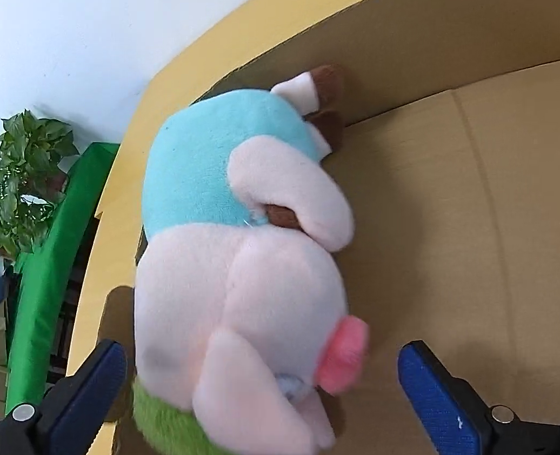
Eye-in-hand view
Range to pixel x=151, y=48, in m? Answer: 0.618 m.
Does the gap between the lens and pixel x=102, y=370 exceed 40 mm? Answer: Yes.
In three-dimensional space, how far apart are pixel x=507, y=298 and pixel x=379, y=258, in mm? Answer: 70 mm.
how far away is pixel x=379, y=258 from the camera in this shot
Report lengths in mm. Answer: 166 mm.
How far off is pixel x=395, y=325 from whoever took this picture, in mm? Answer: 147 mm.
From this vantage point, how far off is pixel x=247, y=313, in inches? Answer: 4.1 in.
